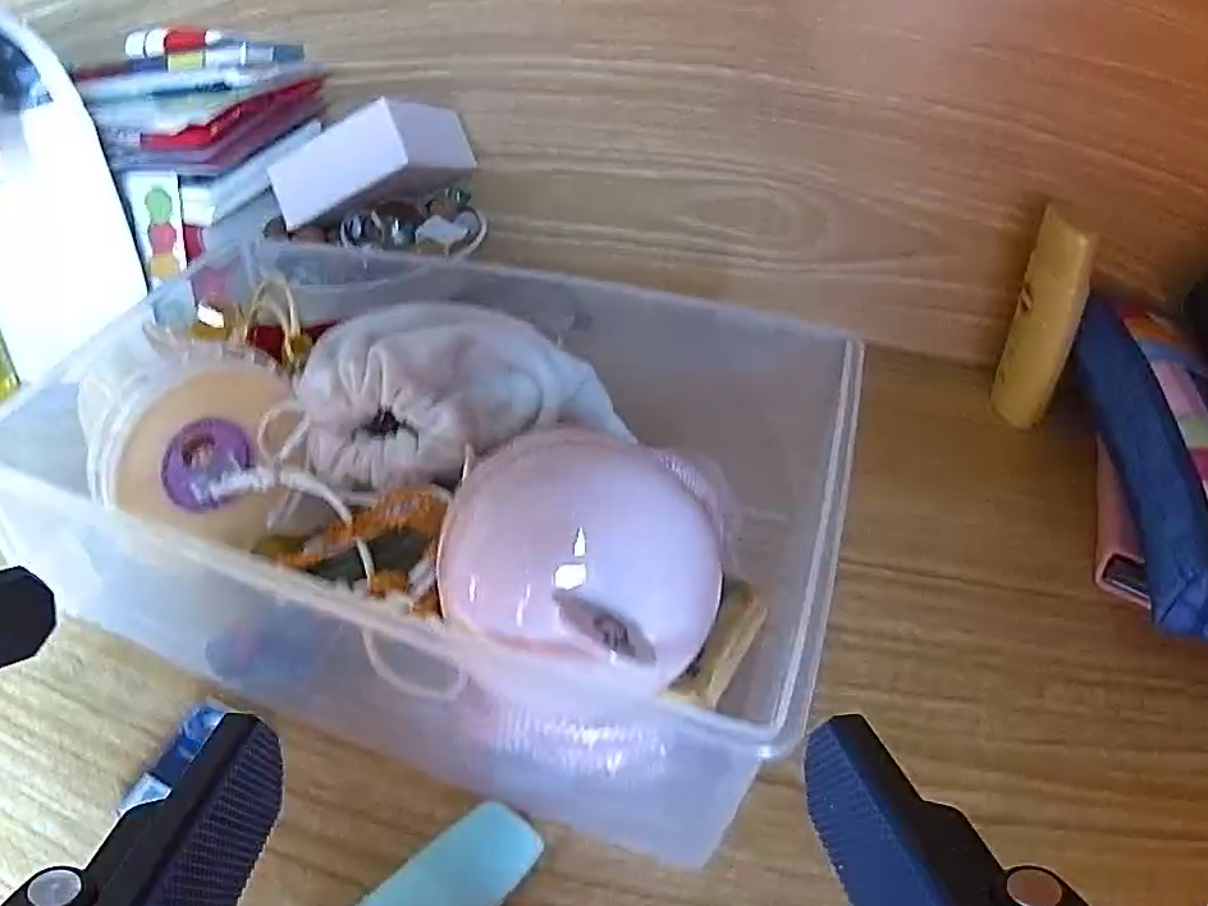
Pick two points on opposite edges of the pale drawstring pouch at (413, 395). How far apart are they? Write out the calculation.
Physical size ≈ 8.6 cm
Edge pixels: (294, 408), (597, 375)
Size in the image = √((597 − 294)² + (408 − 375)²) = 305 px
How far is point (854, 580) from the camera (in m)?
0.260
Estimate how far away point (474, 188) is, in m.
0.381
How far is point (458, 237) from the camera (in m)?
0.338
